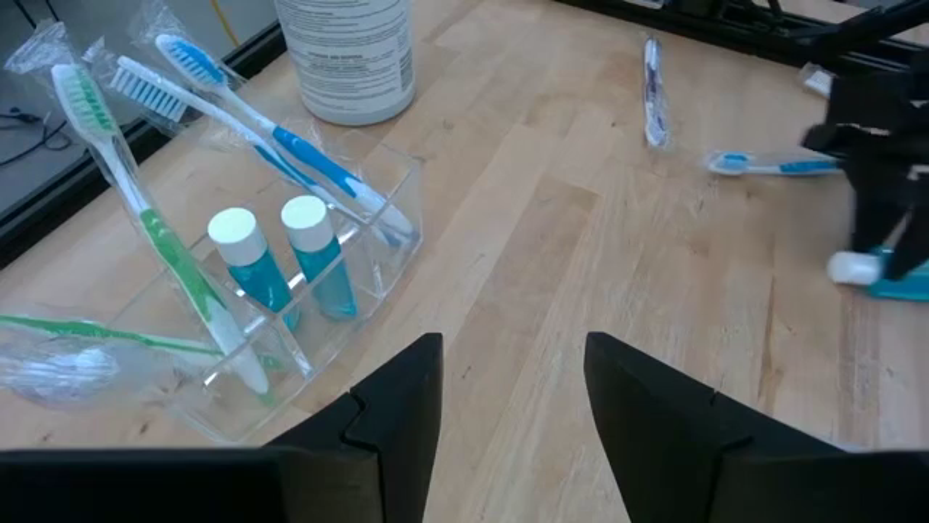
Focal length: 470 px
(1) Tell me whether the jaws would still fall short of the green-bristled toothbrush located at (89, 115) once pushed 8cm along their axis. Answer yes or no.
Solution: yes
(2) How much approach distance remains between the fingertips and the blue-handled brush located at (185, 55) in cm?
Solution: 14.0cm
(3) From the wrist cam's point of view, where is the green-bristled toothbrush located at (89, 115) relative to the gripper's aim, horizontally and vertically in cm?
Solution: left 16.7cm; up 4.8cm
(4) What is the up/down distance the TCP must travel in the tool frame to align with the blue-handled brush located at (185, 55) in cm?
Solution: up 7.3cm
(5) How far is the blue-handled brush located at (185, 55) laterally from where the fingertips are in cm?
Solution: left 14.3cm
